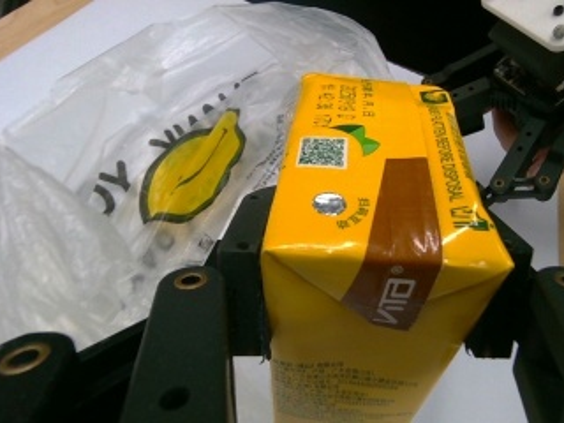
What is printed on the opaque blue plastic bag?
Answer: The bag is clear, with a yellow fruit-like design.
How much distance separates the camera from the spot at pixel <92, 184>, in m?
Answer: Close to 0.276 meters.
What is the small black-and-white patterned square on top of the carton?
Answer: A QR code.
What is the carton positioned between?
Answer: The carton is between the black jaws of the gripper.
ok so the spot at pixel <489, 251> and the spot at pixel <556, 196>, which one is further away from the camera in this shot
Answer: The spot at pixel <556, 196> is deeper.
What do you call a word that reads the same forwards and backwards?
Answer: A palindrome.
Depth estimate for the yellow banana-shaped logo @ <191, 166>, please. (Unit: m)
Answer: About 0.281 meters.
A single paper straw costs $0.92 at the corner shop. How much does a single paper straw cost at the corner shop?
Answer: A single paper straw costs $0.92.
